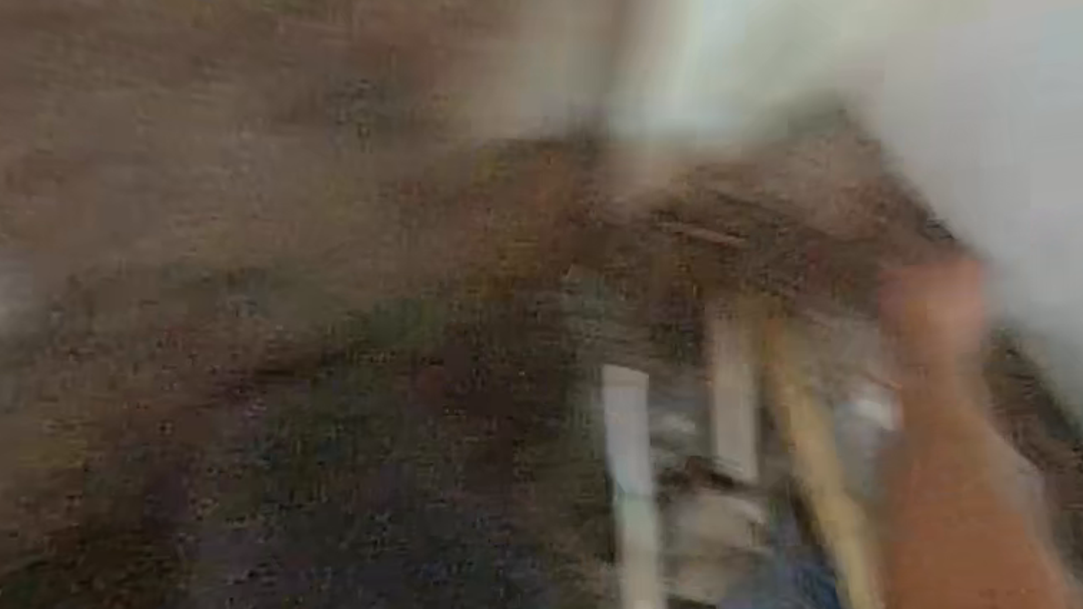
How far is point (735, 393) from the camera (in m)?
0.668
